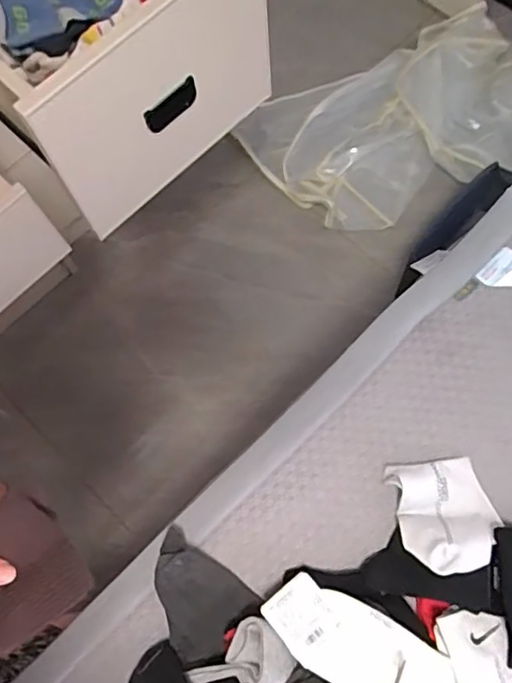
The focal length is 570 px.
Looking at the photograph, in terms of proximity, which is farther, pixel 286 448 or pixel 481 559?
pixel 286 448

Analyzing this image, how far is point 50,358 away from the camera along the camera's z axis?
49.23 inches

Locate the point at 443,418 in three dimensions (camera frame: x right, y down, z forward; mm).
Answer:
(224, 93, 678)

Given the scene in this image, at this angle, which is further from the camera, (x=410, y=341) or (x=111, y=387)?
(x=111, y=387)

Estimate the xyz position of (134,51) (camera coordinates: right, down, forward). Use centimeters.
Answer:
(-12.1, -28.7, 59.0)

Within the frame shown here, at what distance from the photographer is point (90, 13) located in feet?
2.20

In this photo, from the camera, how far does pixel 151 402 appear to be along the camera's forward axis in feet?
4.11

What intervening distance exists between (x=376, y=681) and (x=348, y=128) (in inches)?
46.25

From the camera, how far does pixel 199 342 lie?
4.203 feet

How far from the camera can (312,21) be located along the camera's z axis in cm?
138.9

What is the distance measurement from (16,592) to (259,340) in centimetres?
91.4

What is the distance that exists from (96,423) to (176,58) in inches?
32.37

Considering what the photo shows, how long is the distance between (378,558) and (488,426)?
205mm

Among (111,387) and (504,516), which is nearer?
(504,516)

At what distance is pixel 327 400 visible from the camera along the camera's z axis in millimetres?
697

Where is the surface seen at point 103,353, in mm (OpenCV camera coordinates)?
(-337, 27, 1266)

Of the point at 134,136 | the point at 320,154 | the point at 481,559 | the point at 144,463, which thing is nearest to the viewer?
the point at 481,559

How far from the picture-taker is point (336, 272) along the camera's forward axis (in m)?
1.32

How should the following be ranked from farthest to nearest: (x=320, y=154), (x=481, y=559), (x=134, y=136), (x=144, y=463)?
(x=320, y=154) → (x=144, y=463) → (x=134, y=136) → (x=481, y=559)

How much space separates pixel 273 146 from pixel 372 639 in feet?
3.70

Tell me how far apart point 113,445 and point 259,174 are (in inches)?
28.22

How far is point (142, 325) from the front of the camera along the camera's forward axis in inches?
50.71

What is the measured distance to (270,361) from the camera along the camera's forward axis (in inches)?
49.96
